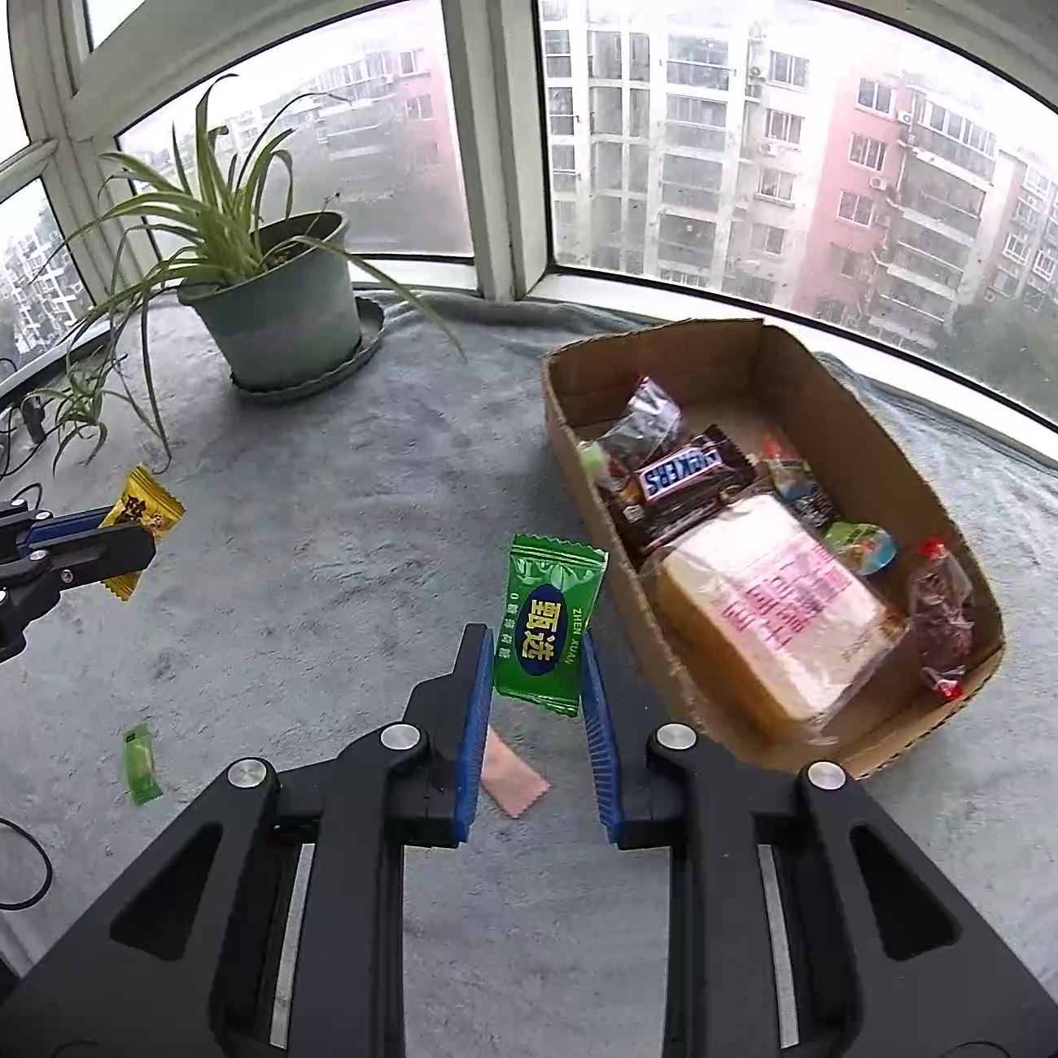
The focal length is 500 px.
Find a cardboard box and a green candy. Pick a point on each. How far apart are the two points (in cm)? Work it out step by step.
Cardboard box: pixel (746, 376), depth ≈ 32.5 cm
Green candy: pixel (557, 578), depth ≈ 12.4 cm
Difference across the image ≈ 18.7 cm
Depth difference = 32.5 - 12.4 = 20.1 cm
Distance = √(difference across the image² + depth difference²) = √(18.7² + 20.1²) = 27.5 cm
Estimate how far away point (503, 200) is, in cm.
34.6
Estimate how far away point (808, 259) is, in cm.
32.3
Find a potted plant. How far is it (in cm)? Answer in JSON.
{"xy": [272, 295], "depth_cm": 29.7}
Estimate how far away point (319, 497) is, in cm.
30.6
